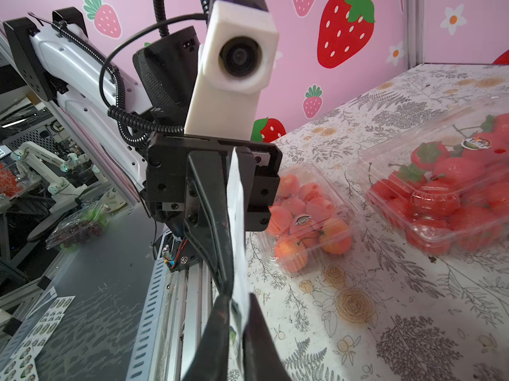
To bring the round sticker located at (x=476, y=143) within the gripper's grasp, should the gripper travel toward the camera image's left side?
no
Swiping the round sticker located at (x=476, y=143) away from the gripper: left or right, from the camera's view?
right
